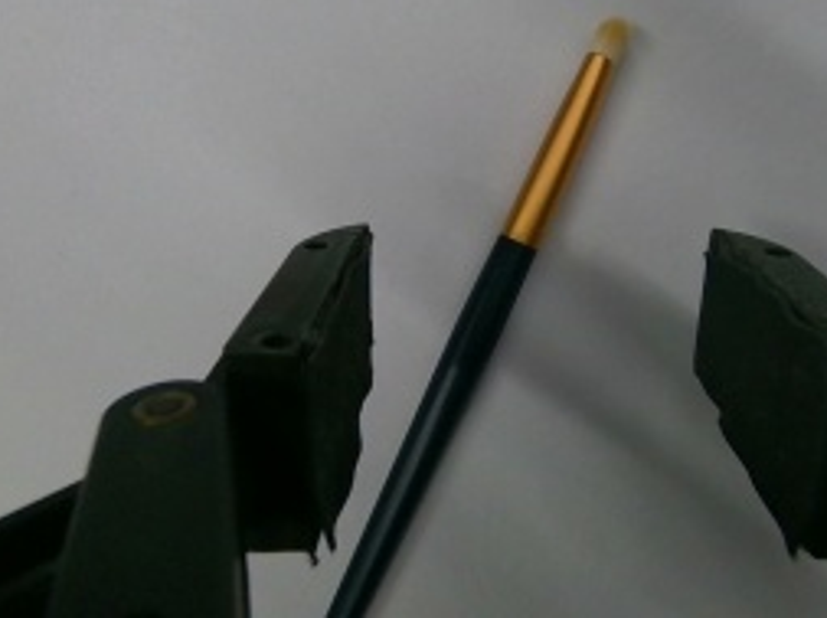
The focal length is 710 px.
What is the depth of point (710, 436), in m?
0.124
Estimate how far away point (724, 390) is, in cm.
9.1
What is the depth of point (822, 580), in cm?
11.9
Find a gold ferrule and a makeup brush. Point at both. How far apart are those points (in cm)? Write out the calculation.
Gold ferrule: at (560, 152), depth ≈ 12.9 cm
Makeup brush: at (498, 282), depth ≈ 13.0 cm
Gap in the image plane ≈ 2.6 cm
Depth gap = 13.0 − 12.9 = 0.1 cm
Total distance = √(gap in the image plane² + depth gap²) = √(2.6² + 0.1²) = 2.6 cm
